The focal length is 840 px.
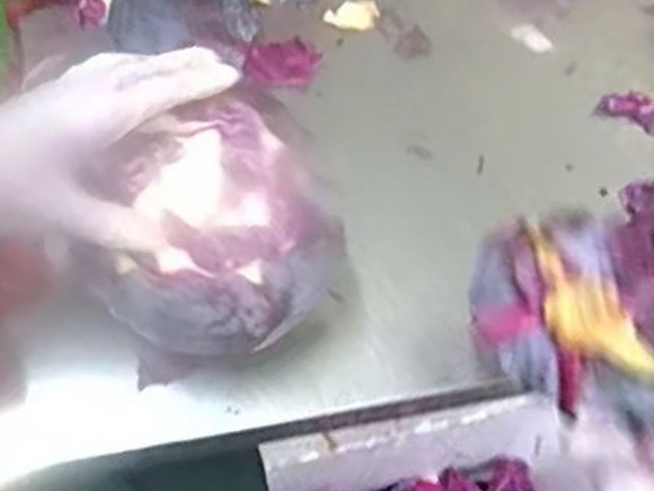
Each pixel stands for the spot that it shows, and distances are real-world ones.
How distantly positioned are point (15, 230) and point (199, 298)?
0.101 m

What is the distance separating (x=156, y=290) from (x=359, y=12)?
35.2 cm

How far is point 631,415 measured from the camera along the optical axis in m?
0.483

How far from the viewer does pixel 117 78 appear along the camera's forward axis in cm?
41.1

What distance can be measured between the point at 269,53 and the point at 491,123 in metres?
0.174

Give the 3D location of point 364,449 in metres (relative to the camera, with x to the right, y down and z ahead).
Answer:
(0.025, 0.167, 0.751)

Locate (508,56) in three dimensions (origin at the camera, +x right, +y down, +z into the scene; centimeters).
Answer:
(14.0, -15.2, 68.4)

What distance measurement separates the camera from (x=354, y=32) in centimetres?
67.5

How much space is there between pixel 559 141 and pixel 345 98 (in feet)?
0.514

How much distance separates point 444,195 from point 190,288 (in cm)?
24.0

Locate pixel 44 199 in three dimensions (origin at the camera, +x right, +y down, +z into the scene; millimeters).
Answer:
(-134, -21, 381)

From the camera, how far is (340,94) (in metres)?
0.646

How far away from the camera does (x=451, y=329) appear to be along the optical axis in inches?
23.88

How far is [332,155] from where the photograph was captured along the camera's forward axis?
611mm

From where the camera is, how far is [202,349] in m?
0.460

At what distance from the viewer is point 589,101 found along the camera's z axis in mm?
673

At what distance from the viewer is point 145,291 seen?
1.407ft
